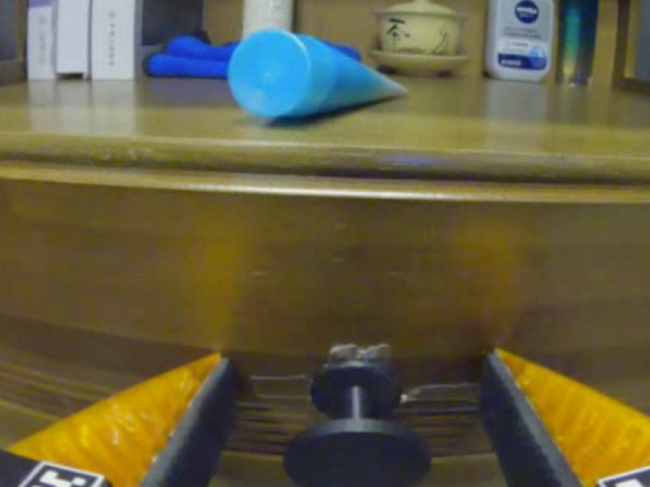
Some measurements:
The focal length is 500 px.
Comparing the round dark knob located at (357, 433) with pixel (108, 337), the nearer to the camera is the round dark knob located at (357, 433).
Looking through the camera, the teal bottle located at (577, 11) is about 38.1 centimetres away.
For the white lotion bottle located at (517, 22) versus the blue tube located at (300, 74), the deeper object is the white lotion bottle.
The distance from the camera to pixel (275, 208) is 12.8 centimetres.
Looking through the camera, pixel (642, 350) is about 14.7 centimetres away.
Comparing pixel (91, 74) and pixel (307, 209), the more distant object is pixel (91, 74).
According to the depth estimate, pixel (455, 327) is 14.4 centimetres from the camera.
